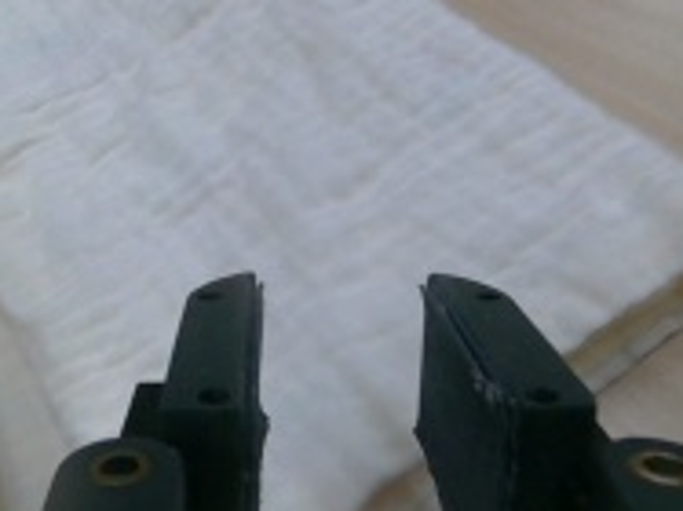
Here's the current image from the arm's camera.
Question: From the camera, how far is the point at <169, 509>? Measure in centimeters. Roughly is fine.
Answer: about 6 centimeters

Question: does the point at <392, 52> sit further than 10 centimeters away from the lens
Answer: yep

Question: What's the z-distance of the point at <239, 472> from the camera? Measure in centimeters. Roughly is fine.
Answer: about 7 centimeters

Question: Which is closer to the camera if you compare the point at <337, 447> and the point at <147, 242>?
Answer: the point at <337, 447>

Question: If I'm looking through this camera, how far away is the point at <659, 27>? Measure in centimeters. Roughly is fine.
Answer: about 20 centimeters

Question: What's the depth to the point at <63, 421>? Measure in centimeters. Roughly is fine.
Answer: about 16 centimeters

